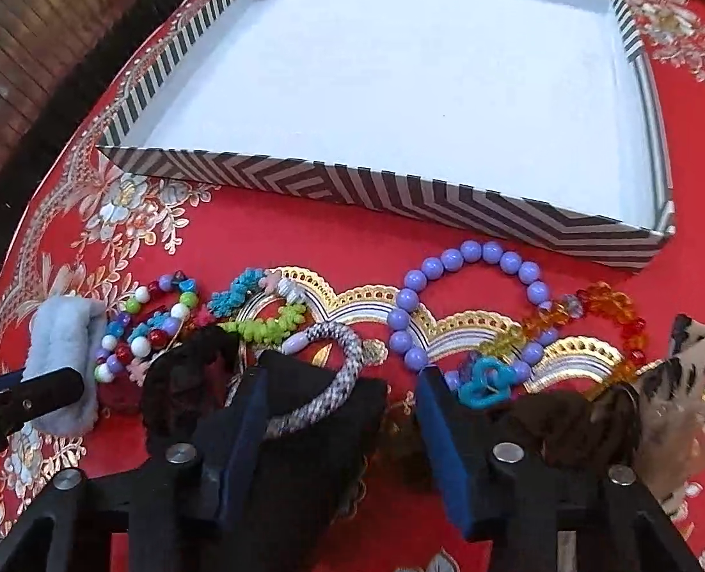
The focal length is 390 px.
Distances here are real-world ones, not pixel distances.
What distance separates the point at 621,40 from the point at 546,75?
6.8 centimetres

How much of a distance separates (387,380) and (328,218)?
0.277ft

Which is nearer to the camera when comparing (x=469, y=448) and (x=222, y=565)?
(x=469, y=448)

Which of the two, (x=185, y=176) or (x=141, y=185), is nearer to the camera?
(x=185, y=176)

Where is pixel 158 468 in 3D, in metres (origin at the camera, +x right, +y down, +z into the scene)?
(-0.039, 0.038, 0.068)

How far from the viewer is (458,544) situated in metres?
0.127

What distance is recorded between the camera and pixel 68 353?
0.561ft

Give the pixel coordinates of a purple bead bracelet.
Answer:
(464, 296)

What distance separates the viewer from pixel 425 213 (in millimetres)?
169

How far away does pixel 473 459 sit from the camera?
7.5 centimetres

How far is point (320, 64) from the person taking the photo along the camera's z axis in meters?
0.239

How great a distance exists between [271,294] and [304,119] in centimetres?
11.1

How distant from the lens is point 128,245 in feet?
0.743

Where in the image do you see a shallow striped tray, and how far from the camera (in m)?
(394, 190), 0.158 m

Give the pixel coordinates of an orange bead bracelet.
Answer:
(611, 316)

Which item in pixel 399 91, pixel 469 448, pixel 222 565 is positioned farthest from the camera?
pixel 399 91

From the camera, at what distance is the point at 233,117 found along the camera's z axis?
241 millimetres

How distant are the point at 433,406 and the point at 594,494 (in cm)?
4.8

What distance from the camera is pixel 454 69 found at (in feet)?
0.687

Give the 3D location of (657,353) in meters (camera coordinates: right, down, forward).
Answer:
(0.132, 0.030, 0.131)
